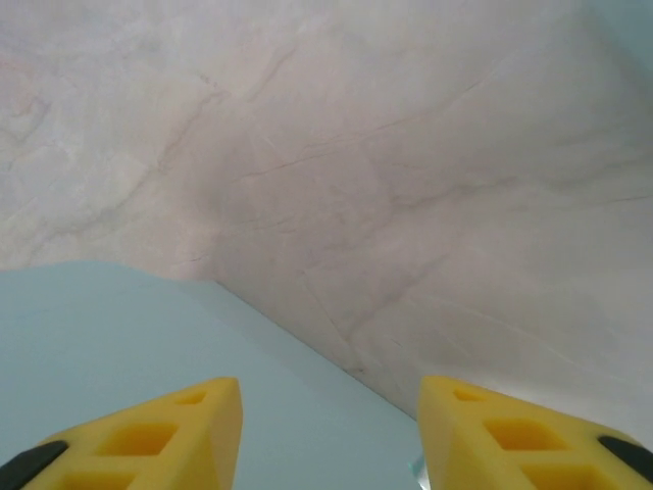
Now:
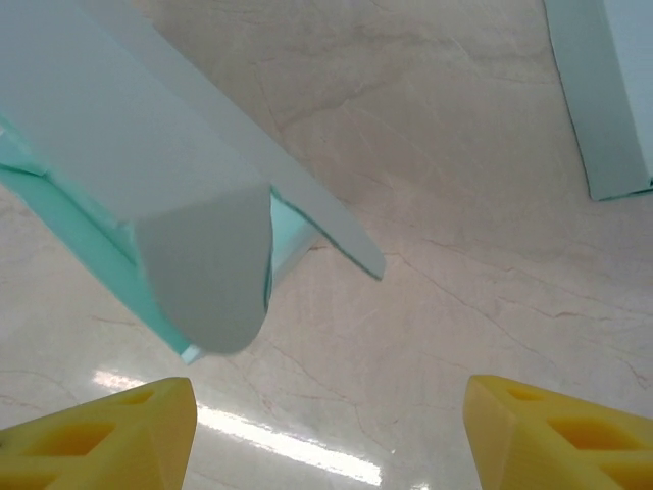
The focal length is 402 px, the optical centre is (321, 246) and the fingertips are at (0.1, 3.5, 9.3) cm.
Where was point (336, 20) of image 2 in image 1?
[368, 200]
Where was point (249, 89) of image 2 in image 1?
[304, 301]
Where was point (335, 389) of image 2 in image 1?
out of view
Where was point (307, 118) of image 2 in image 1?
[370, 321]
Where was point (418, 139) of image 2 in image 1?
[517, 318]
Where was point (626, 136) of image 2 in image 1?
out of view
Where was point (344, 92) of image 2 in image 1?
[401, 280]
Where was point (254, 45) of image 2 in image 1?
[296, 252]
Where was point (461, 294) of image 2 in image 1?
out of view
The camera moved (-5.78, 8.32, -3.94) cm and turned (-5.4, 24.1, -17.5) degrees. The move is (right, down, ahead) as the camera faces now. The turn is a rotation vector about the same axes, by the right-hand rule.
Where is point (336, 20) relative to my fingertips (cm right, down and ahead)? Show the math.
In image 1: (368, 200)
Lens distortion: small
Corrected for the turn = (368, 200) rotated by (5.4, -24.1, 17.5) degrees = (216, 149)
Shift in y = 149 - 20 = 129 px
Pixels from centre = 149 - 246 = -97 px
Depth = (focal length * move down - pixels from centre * move ahead) / shift = (402 * 8.32 - (-97) * (-3.94)) / 129 = (3344.64 - 382.18) / 129 = 2962.46 / 129 = 23.0 cm
Right of the camera = (x - centre x) * depth / focal length = (336 - 321) * 23.0 / 402 = 0.9 cm
Down from the camera = (y - centre y) * depth / focal length = (20 - 246) * 23.0 / 402 = -12.9 cm
From the fingertips = (right, down, depth) - fingertips = (0.9, -12.9, 23.0) - (0.1, 3.5, 9.3) = (0.8, -16.4, 13.7) cm
Between the fingers? no
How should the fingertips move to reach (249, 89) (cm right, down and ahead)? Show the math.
In image 1: (304, 301)
Lens distortion: small
Corrected for the turn = (304, 301) rotated by (5.4, -24.1, 17.5) degrees = (112, 231)
Shift in y = 231 - 89 = 142 px
Pixels from centre = 231 - 246 = -15 px
Depth = (focal length * move down - pixels from centre * move ahead) / shift = (402 * 8.32 - (-15) * (-3.94)) / 142 = (3344.64 - 59.1) / 142 = 3285.54 / 142 = 23.1 cm
Right of the camera = (x - centre x) * depth / focal length = (249 - 321) * 23.1 / 402 = -4.1 cm
Down from the camera = (y - centre y) * depth / focal length = (89 - 246) * 23.1 / 402 = -9.0 cm
From the fingertips = (right, down, depth) - fingertips = (-4.1, -9.0, 23.1) - (0.1, 3.5, 9.3) = (-4.2, -12.5, 13.8) cm
Between the fingers? no
